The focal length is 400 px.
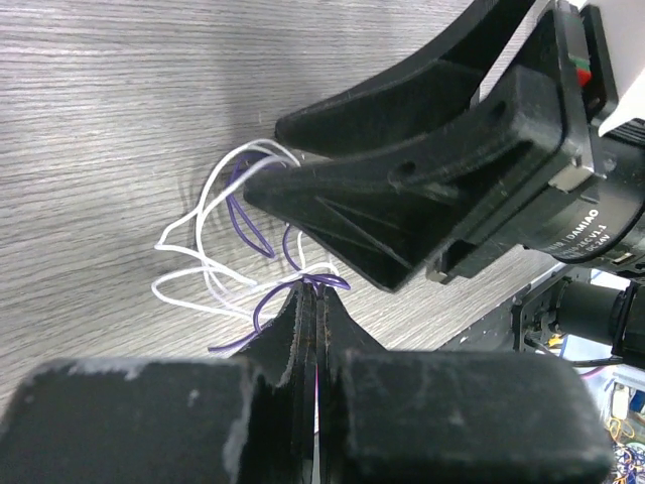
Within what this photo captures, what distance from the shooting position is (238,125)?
187mm

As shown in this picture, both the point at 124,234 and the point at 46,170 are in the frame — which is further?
the point at 124,234

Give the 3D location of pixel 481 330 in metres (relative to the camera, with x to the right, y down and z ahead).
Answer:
(0.147, 0.080, 0.368)

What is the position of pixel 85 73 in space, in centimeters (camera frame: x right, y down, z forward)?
(-8.9, -6.4, 14.6)

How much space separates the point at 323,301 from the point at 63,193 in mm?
108

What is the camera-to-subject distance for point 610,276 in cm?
54.0

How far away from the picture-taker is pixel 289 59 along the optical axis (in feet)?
0.65

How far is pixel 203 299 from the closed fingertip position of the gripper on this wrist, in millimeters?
68

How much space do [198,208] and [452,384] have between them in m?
0.17

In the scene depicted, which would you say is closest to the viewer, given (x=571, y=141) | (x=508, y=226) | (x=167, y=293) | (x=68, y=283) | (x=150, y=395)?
(x=150, y=395)

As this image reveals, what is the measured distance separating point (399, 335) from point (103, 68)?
0.791 feet

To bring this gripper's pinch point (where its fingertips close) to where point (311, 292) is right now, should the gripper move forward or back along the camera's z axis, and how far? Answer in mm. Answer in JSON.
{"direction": "back", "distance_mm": 21}

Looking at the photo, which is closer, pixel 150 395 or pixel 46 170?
pixel 150 395

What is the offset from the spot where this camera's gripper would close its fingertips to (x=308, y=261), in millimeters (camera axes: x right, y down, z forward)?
(-5, -8, 78)

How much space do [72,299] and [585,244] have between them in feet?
0.64

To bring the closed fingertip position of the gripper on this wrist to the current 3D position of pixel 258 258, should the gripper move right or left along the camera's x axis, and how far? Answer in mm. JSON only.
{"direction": "left", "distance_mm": 30}

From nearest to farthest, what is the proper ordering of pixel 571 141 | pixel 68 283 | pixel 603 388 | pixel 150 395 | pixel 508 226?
1. pixel 150 395
2. pixel 571 141
3. pixel 508 226
4. pixel 68 283
5. pixel 603 388

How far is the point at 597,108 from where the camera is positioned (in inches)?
4.10

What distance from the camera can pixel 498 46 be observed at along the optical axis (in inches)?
5.51

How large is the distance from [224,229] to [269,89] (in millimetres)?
73

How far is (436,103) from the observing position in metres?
0.16

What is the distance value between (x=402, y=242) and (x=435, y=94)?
61mm

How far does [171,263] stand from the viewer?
0.582ft

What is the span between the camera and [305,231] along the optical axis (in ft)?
0.59

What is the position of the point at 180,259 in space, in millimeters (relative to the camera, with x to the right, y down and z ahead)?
(-65, 7, 180)

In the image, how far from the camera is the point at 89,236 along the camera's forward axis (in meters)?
0.15
